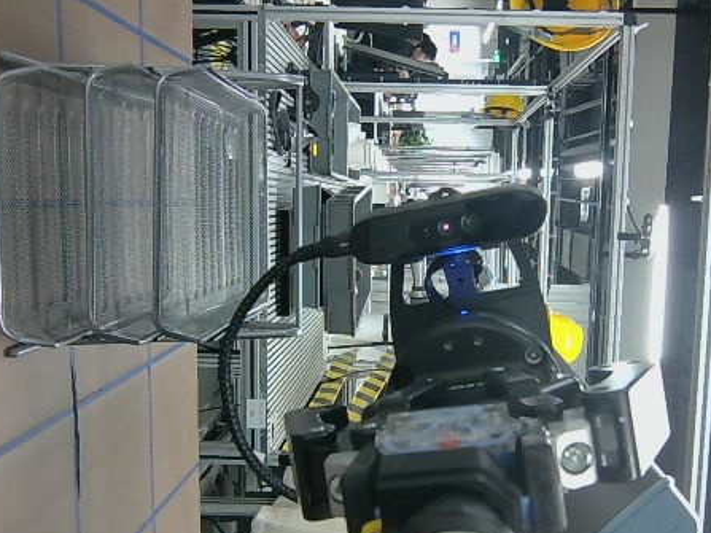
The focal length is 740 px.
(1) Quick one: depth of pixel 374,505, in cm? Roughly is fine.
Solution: roughly 20 cm
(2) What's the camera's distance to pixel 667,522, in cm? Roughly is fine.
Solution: roughly 41 cm
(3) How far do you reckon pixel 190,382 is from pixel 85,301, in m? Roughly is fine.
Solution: roughly 0.54 m
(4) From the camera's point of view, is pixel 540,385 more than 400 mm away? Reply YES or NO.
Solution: NO
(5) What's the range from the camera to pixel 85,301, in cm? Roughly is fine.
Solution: roughly 78 cm
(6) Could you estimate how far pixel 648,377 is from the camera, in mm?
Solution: roughly 241 mm
